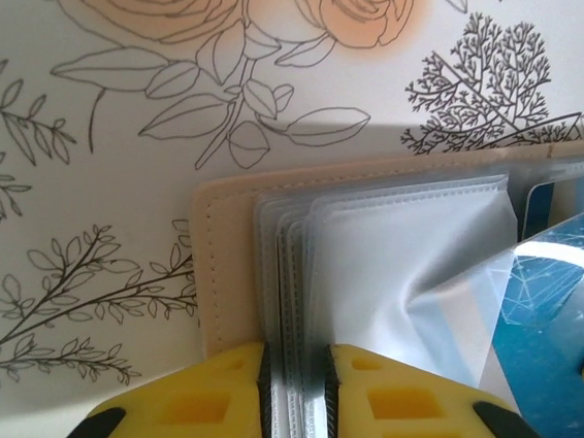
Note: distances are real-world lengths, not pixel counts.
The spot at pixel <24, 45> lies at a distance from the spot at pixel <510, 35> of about 0.107 metres.
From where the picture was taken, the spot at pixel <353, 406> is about 0.063 metres away.
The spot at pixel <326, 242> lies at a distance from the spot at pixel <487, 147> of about 0.057 metres.
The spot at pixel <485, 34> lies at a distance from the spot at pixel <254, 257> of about 0.078 metres.
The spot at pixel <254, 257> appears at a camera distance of 0.090 metres.
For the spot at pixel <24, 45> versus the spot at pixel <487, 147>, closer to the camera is the spot at pixel <24, 45>.
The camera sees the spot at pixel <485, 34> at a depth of 0.098 metres.
